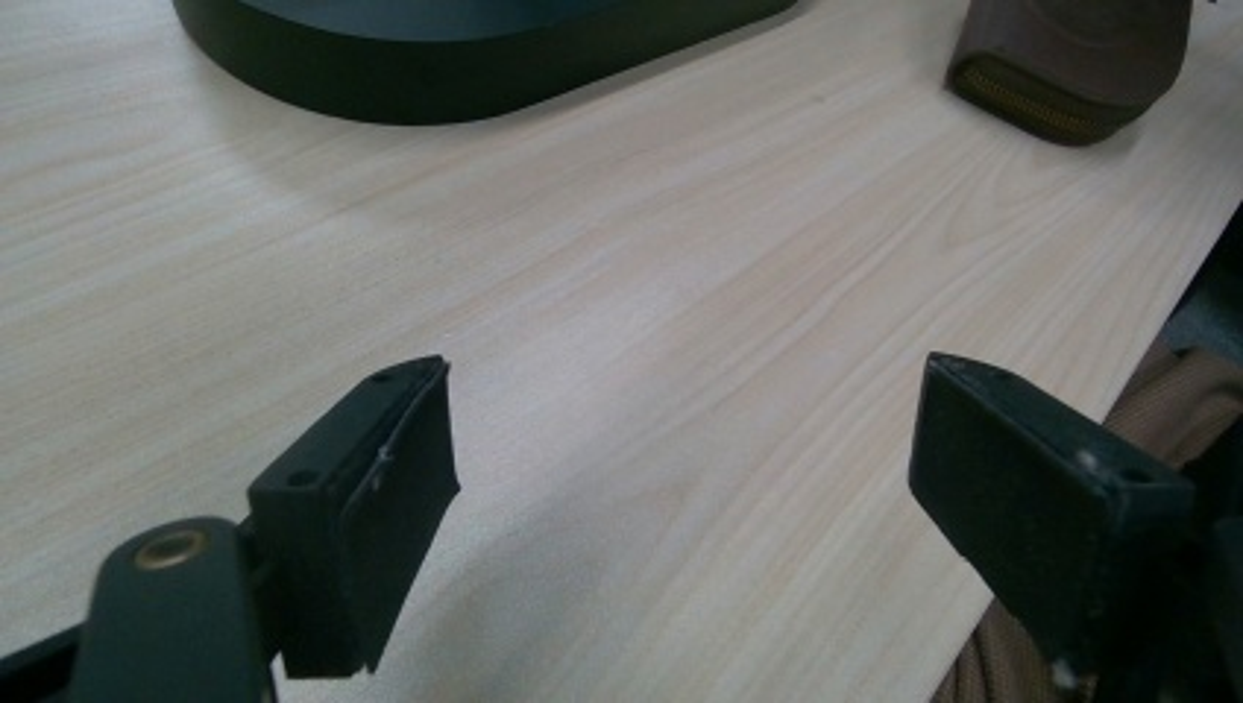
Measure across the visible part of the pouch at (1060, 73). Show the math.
True size ≈ 10.1 cm
Edge pixels: (948, 73), (1179, 73)
Apparent size = 1179 - 948 = 231 px
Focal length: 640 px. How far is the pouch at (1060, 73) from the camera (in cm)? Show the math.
Distance = focal length × true size / apparent size = 640 × 10.1 / 231 = 28.0 cm
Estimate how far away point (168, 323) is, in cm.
15.1
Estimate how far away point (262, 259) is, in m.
0.166
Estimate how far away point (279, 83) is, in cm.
19.1
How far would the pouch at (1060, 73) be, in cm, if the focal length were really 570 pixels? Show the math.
Distance = focal length × true size / apparent size = 570 × 10.1 / 231 = 24.9 cm
